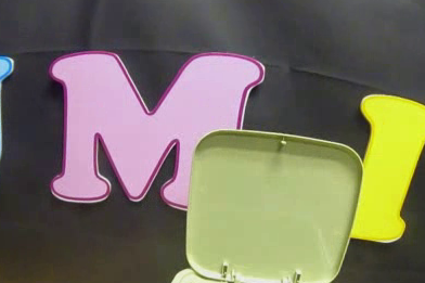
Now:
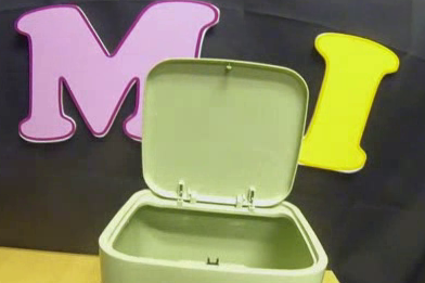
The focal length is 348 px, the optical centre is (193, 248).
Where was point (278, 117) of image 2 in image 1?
[330, 198]
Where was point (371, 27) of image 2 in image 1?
[415, 86]
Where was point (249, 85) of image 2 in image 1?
[303, 162]
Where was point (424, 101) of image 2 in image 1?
out of view
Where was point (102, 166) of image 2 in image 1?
[137, 231]
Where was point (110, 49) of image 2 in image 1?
[149, 106]
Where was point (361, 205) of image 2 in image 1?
[396, 271]
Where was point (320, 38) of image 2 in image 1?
[366, 100]
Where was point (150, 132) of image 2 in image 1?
[196, 210]
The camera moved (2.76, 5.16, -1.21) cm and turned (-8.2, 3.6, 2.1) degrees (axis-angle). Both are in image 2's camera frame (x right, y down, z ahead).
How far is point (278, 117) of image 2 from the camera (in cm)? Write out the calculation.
Match in image 1: (330, 198)
Lens distortion: too large to triangulate
Estimated depth ≈ 37.3 cm
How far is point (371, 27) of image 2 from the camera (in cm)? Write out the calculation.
Match in image 1: (415, 86)
Lens distortion: too large to triangulate
Estimated depth ≈ 42.0 cm
